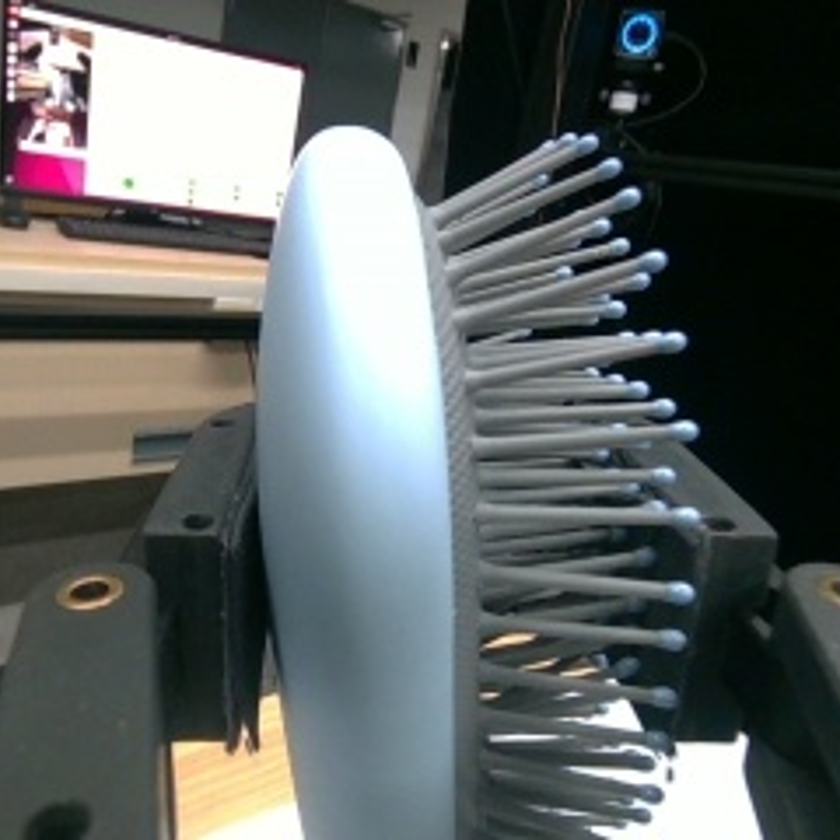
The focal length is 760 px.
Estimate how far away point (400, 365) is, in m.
0.07
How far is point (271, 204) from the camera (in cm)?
172.0
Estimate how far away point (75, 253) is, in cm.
125.7
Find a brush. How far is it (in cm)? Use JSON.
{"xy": [463, 505], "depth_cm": 7.3}
